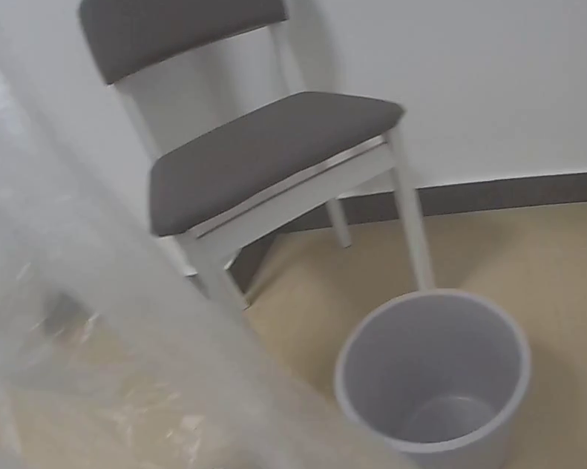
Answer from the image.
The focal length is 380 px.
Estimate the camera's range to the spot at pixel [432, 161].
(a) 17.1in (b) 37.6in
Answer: b
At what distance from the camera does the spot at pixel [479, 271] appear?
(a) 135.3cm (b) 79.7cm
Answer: b
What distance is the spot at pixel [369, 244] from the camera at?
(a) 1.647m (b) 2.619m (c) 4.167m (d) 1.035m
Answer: d
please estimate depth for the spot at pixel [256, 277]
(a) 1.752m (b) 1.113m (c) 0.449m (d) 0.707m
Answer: b
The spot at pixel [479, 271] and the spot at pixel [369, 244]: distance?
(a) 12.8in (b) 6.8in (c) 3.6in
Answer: a
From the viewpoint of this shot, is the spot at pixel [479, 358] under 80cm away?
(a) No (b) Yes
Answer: b
